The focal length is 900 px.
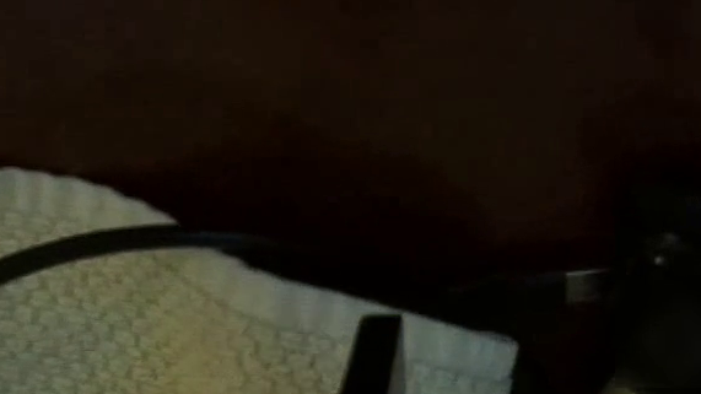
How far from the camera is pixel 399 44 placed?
0.193m

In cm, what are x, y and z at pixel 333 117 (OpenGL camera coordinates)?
(-0.3, 1.8, -20.2)

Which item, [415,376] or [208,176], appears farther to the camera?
[208,176]

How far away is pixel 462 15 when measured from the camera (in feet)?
0.621

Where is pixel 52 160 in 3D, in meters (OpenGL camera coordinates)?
(-0.063, 0.008, -0.207)

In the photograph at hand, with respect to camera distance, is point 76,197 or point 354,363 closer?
point 354,363

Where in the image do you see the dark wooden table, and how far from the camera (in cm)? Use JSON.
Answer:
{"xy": [209, 31], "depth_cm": 19.1}

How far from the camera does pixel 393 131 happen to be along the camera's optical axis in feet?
0.672

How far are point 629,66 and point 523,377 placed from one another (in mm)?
90

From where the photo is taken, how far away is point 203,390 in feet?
0.689

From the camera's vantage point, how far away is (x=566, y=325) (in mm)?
236

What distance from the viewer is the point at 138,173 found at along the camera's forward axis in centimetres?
21.0

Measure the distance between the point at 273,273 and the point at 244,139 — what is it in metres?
0.030

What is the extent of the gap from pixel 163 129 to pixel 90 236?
0.093 ft

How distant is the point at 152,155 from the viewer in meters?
0.207

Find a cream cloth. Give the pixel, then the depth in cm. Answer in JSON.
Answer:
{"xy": [96, 372], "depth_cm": 21.3}

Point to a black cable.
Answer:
(49, 253)

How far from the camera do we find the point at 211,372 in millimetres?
209

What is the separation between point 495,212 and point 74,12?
10.2 centimetres
